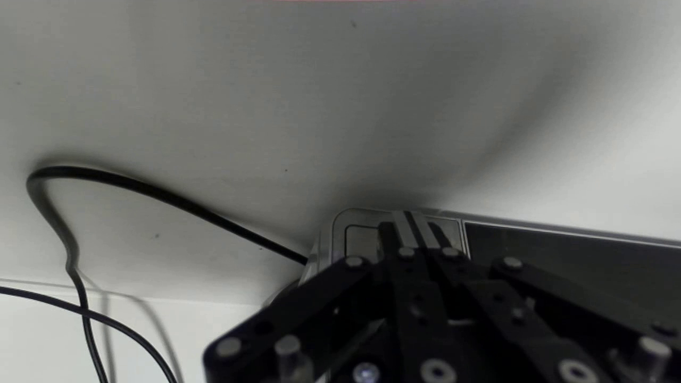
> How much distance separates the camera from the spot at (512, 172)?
7.7 in
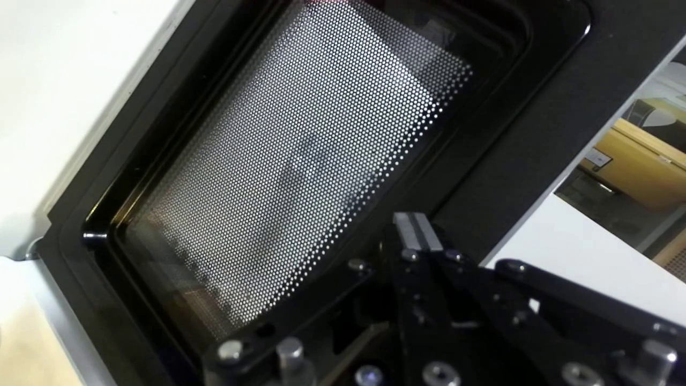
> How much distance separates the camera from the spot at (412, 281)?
4.2 in
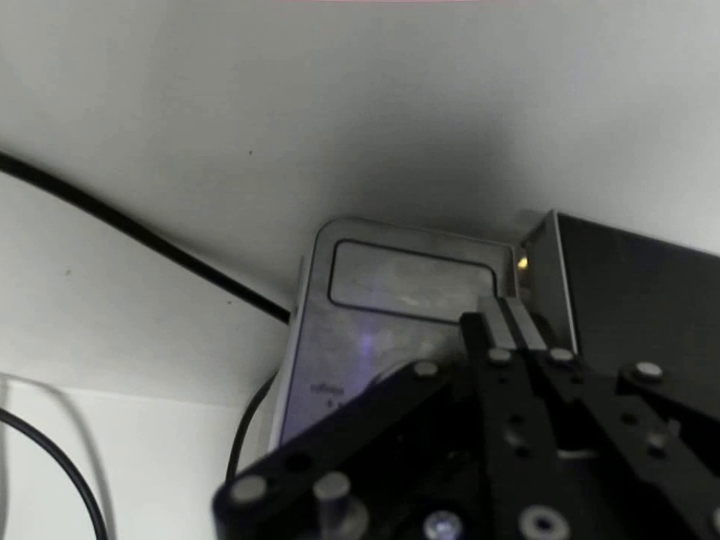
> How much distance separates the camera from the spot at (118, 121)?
7.1 in
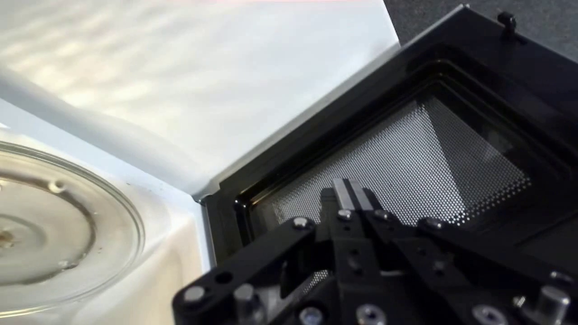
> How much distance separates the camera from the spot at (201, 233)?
13.8 in
